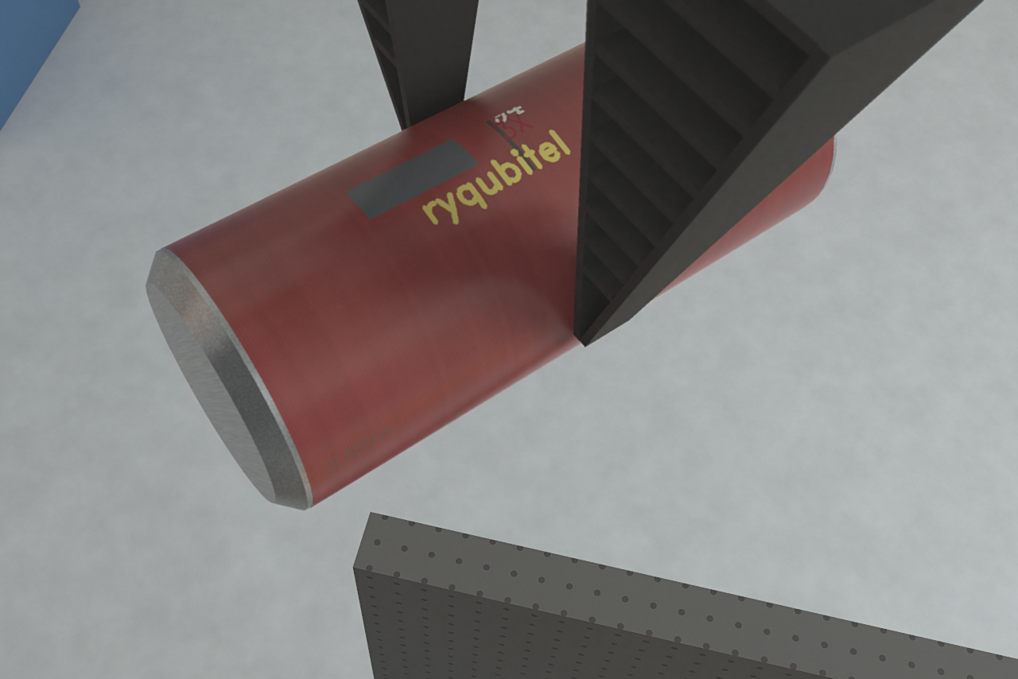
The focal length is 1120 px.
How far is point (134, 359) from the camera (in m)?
1.73
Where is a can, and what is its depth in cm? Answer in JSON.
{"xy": [399, 285], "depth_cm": 18.6}
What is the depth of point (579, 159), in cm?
20.1
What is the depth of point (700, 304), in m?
1.84
